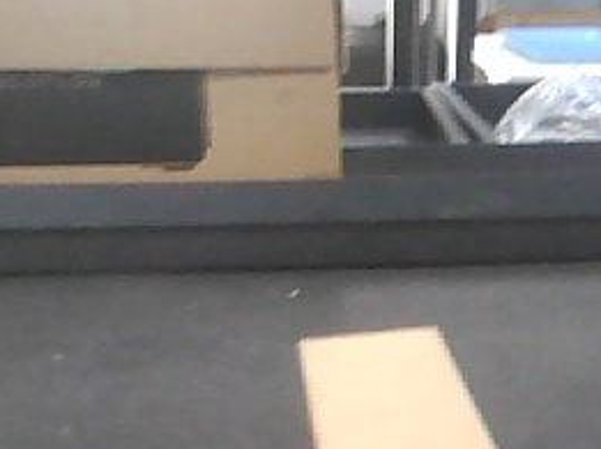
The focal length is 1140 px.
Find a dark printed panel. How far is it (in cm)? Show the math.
Pixel: (49, 120)
Endpoints: (48, 72), (48, 164)
Size in pixels = 164 − 72 = 92 px
Actual size ≈ 7.2 cm
Distance from the camera = focal length × actual size ÷ size in pixels = 1140 × 7.2 ÷ 92 = 89.2 cm
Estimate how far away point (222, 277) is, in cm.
92.5
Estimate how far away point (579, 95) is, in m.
1.73
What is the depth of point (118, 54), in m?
0.89
